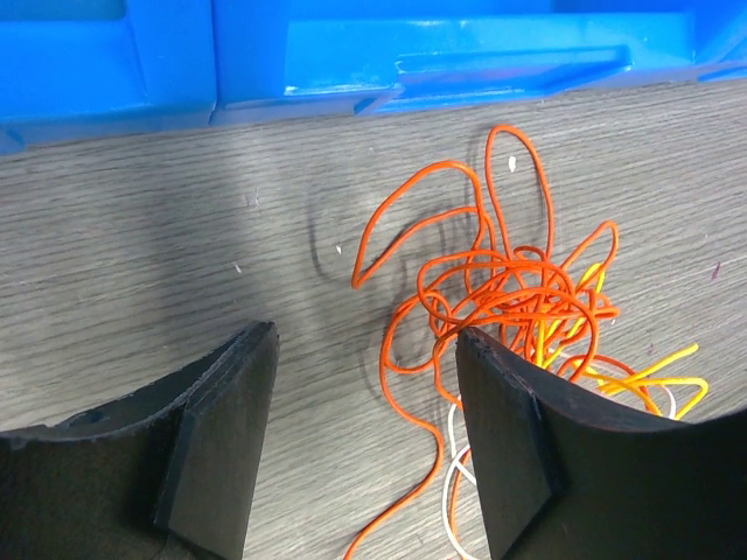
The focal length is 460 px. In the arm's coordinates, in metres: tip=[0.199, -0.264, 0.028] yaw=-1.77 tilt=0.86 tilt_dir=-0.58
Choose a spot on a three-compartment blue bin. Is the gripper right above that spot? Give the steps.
Three-compartment blue bin: at (91, 67)
Going straight down, the gripper lands at: (346, 329)
Gap right in the picture ≈ -0.069 m
Gap up in the picture ≈ 0.062 m
Picture right, in the arm's axes = (cos(yaw), sin(yaw)) = (cos(-1.77), sin(-1.77)) = (-0.198, -0.980)
Picture up, in the arm's axes = (-sin(yaw), cos(yaw)) = (0.980, -0.198)
Move = gap right · picture right + gap up · picture up = -0.069 · (-0.198, -0.980) + 0.062 · (0.980, -0.198) = (0.074, 0.055) m
Goal = tip + move = (0.199, -0.264) + (0.074, 0.055) = (0.273, -0.209) m
Distance to move = √(0.074² + 0.055²) = 0.092 m
Lined up (within 0.02 m)? 0.092 ≥ 0.02, so no
